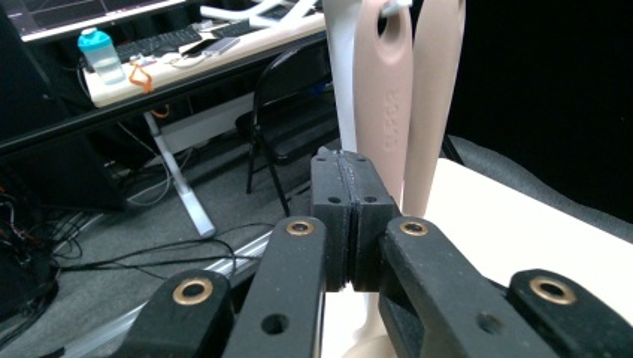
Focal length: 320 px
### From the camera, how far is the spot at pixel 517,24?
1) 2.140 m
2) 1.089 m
2

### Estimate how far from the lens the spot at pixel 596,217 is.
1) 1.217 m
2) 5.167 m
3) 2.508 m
1

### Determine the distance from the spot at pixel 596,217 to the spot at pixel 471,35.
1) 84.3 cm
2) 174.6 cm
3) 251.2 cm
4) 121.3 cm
1

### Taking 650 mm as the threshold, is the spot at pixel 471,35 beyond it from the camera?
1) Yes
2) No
1

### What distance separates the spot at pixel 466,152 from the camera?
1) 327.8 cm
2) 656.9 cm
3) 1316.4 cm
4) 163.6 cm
4

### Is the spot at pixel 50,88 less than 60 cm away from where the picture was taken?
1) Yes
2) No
2

